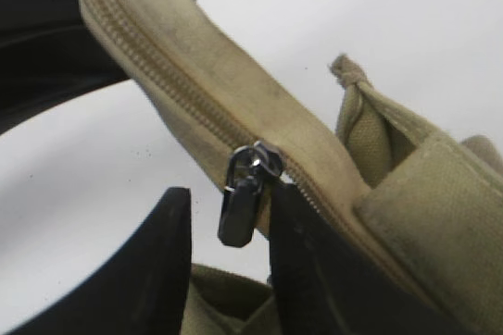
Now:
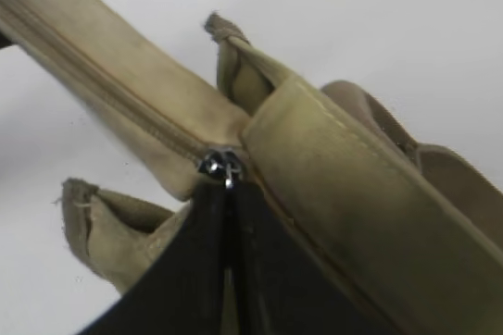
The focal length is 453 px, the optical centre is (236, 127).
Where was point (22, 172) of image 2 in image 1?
[88, 197]
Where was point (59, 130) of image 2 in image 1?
[127, 157]
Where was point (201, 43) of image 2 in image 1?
[276, 78]
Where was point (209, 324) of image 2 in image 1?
on the gripper
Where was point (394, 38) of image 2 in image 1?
[487, 84]
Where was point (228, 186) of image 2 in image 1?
on the gripper
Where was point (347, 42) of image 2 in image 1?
[435, 85]
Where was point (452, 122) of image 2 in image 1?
out of view
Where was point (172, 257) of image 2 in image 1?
on the gripper
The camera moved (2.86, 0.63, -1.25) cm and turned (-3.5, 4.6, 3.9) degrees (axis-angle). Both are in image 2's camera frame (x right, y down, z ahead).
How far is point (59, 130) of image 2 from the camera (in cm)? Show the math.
Match in image 1: (127, 157)
Lens distortion: small
Without the rotation = (127, 157) rotated by (3.5, -4.6, -3.9) degrees = (89, 138)
Parallax in x = 89 - 59 = 30 px
Pixels from centre = 89 - 236 = -147 px
Depth = (focal length * move right - pixels from centre * move ahead) / parallax = (453 * 2.86 - (-147) * (-1.25)) / 30 = (1295.58 - 183.75) / 30 = 1111.83 / 30 = 37.1 cm
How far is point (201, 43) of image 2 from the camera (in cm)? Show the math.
Match in image 1: (276, 78)
Lens distortion: small
Without the rotation = (276, 78) rotated by (3.5, -4.6, -3.9) degrees = (235, 49)
Parallax in x = 235 - 201 = 34 px
Pixels from centre = 235 - 236 = -1 px
Depth = (focal length * move right - pixels from centre * move ahead) / parallax = (453 * 2.86 - (-1) * (-1.25)) / 34 = (1295.58 - 1.25) / 34 = 1294.33 / 34 = 38.1 cm
